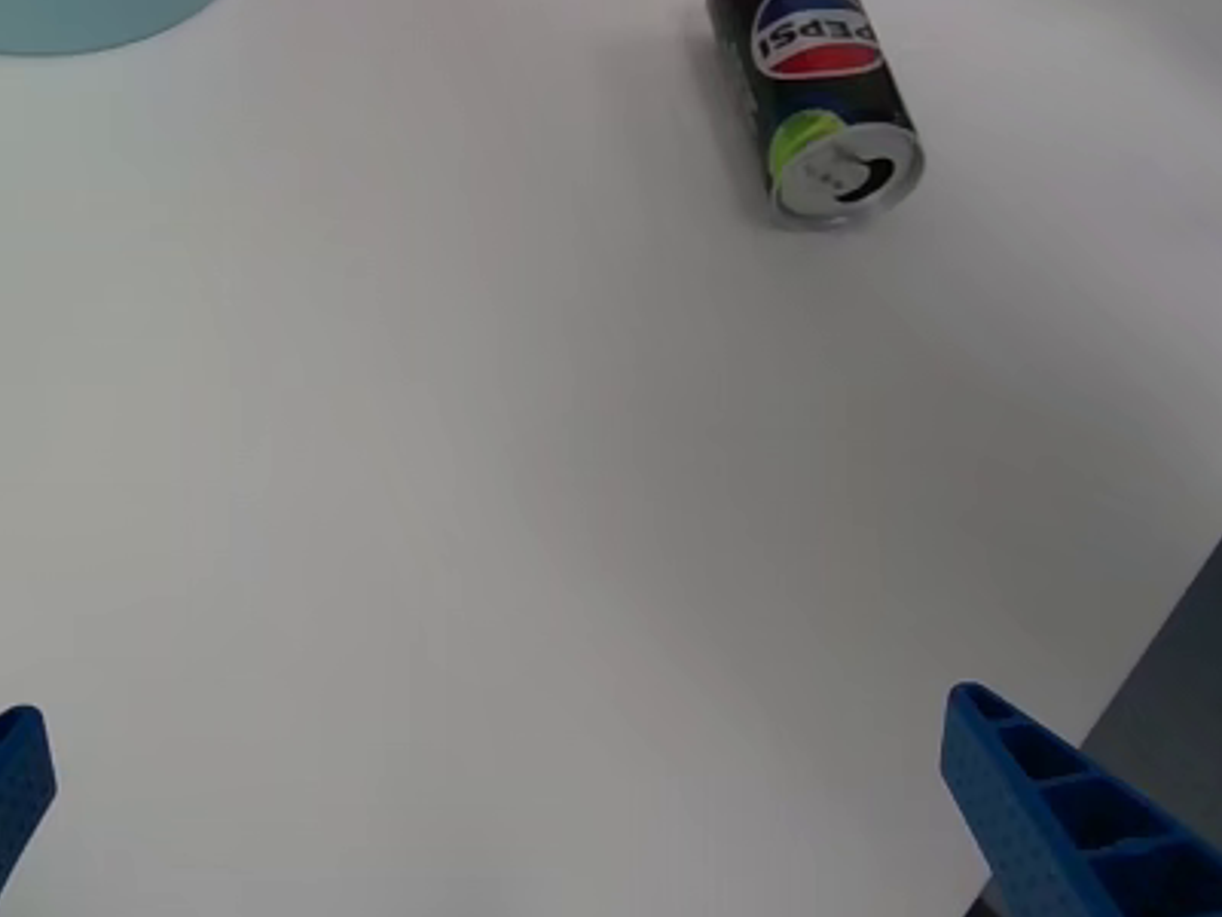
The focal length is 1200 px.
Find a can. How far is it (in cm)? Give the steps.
Location: (826, 117)
Edges: (740, 100), (880, 54)
Size in pixels = sqrt((880 - 740)**2 + (100 - 54)**2) = 147 px
Real size ~ 4.8 cm
Depth = focal length * real size / size in pixels = 1200 * 4.8 / 147 = 39.2 cm
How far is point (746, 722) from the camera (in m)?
0.318
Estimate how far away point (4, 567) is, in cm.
30.0
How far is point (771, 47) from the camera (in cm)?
41.2
